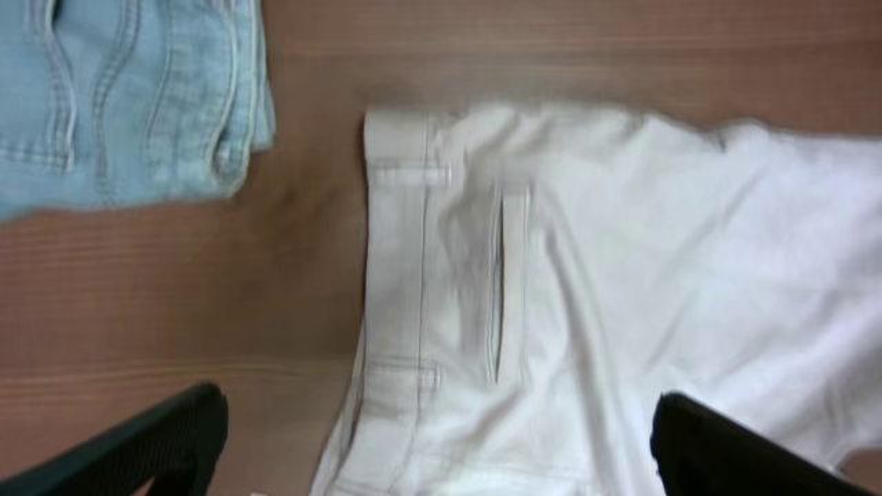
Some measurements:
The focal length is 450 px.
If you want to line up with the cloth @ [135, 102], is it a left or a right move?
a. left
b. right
a. left
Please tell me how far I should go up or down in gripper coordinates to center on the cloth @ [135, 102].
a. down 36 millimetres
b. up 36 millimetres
b. up 36 millimetres
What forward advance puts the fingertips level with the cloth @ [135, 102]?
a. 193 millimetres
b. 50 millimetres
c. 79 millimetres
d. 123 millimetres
a. 193 millimetres
